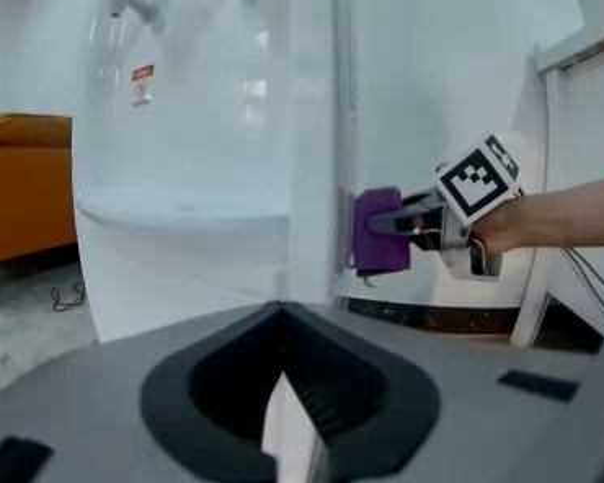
can see the cloth: 1.
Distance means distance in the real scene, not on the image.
distance the spot at pixel [402, 257] to the spot at pixel [185, 113]: 12.7 inches.
range to the spot at pixel [369, 43]: 20.1 inches.
